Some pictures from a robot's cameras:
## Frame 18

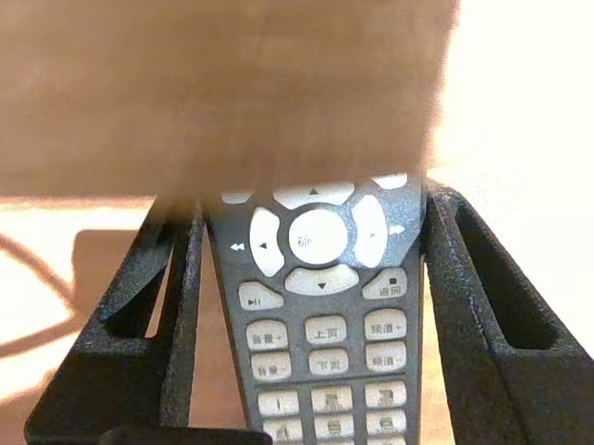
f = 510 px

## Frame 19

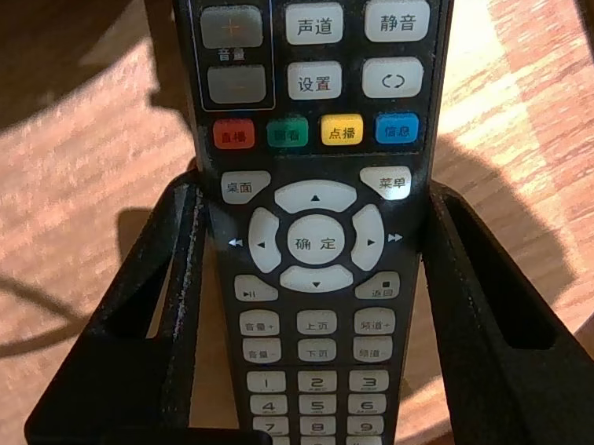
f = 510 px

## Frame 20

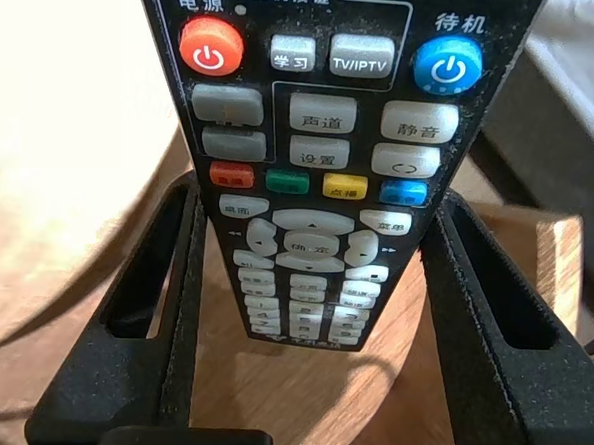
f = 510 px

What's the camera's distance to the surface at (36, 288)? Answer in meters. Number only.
0.186
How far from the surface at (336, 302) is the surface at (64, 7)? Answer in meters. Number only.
0.145
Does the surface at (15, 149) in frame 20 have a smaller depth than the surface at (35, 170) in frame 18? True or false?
False
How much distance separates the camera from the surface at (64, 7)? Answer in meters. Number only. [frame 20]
0.182
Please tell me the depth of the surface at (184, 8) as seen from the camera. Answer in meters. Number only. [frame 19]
0.101
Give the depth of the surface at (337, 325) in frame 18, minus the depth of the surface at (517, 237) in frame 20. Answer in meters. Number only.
-0.101
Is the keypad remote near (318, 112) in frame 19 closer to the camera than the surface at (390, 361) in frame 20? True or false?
True
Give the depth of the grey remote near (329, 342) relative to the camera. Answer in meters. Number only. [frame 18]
0.126
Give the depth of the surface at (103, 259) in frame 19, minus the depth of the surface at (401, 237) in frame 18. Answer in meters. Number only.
0.044
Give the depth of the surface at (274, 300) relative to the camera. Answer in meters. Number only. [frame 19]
0.135
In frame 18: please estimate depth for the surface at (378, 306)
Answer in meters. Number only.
0.124
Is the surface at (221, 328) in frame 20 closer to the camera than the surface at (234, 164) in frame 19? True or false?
False
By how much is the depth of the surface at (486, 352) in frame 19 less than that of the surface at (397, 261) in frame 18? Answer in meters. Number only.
0.032
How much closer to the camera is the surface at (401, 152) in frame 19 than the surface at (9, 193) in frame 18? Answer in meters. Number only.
0.023
